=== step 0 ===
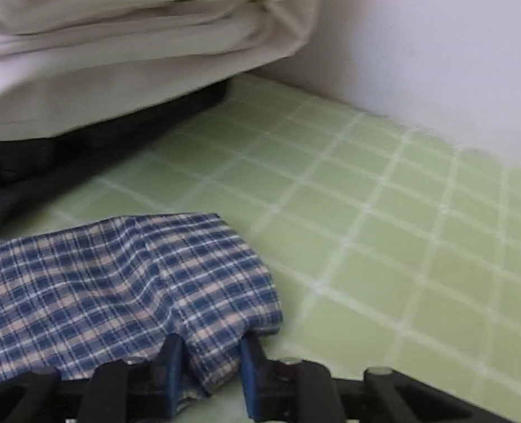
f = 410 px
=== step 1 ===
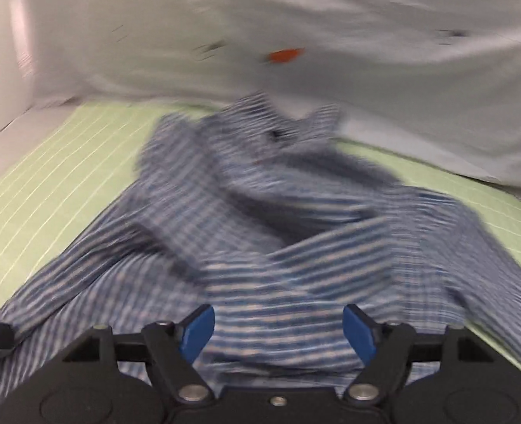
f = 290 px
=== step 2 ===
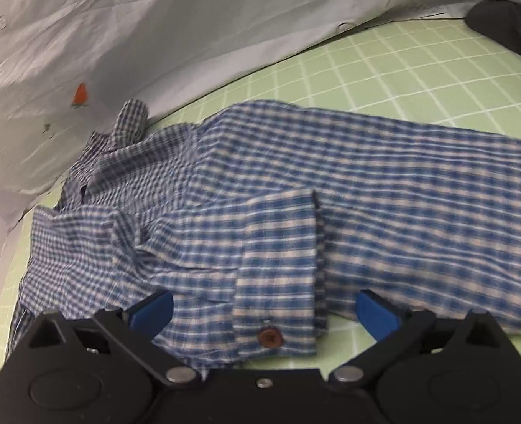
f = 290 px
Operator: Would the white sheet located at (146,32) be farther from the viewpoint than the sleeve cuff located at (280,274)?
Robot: Yes
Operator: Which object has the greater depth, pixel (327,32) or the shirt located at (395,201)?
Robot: pixel (327,32)
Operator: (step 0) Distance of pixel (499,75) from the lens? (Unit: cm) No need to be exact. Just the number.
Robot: 32
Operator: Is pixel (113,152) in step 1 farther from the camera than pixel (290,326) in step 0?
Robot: Yes
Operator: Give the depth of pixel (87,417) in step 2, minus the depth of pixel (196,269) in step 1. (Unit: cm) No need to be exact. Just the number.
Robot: -18
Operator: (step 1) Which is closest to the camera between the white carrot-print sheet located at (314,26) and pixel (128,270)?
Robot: pixel (128,270)
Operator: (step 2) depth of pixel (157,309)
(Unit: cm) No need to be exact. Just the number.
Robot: 11
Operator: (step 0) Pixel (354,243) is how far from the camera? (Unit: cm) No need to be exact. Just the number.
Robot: 24
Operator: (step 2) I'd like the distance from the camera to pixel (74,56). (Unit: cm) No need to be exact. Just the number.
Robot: 33
